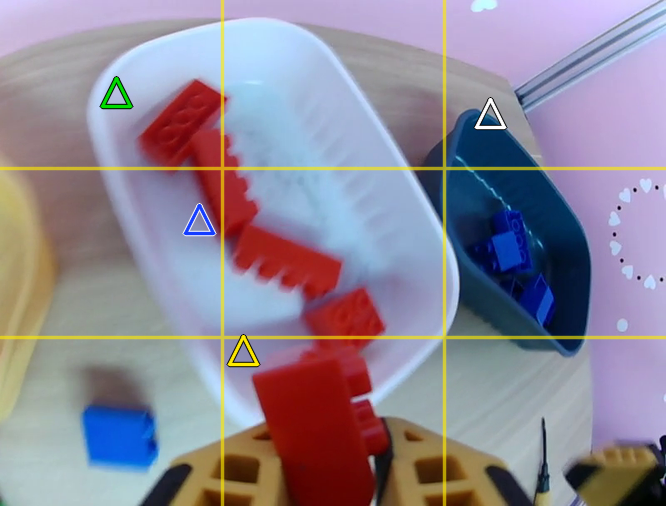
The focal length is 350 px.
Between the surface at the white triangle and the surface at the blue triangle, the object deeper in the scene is the surface at the white triangle.
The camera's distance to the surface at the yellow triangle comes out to 207 mm.
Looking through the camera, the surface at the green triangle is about 152 mm away.
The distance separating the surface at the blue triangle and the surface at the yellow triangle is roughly 87 mm.
